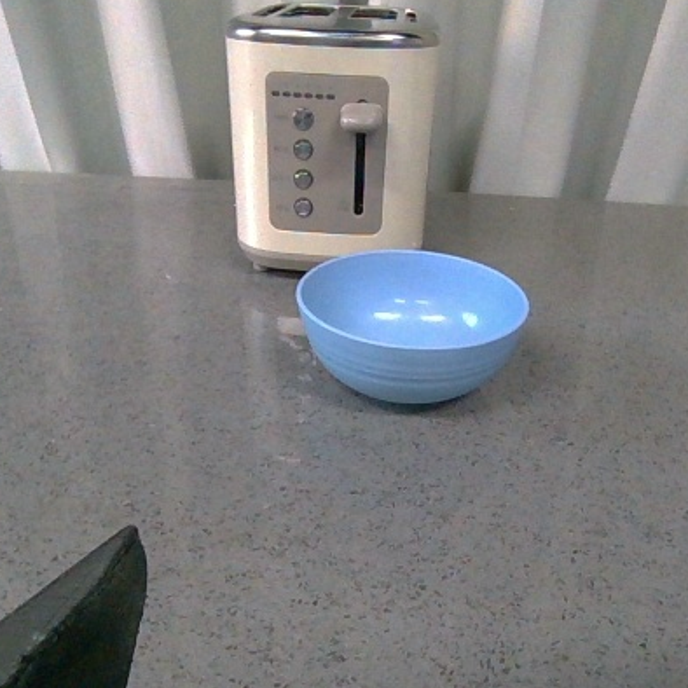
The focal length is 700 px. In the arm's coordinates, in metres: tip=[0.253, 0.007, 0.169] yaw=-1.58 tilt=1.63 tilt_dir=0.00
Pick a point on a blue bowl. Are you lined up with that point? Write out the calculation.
Blue bowl: at (414, 325)
Going straight down, the gripper lands: below the picture
Offset right in the picture ≈ 0.027 m
Offset up in the picture ≈ 0.358 m
Picture right, in the arm's axes = (cos(yaw), sin(yaw)) = (cos(-1.58), sin(-1.58)) = (-0.009, -1.000)
Picture up, in the arm's axes = (-sin(yaw), cos(yaw)) = (1.000, -0.009)
Move = offset right × picture right + offset up × picture up = 0.027 × (-0.009, -1.000) + 0.358 × (1.000, -0.009) = (0.358, -0.030) m
Target = tip + move = (0.253, 0.007) + (0.358, -0.030) = (0.611, -0.023) m
Distance to move = √(0.358² + (-0.030)²) = 0.359 m
Lined up (within 0.02 m)? 0.359 ≥ 0.02, so no
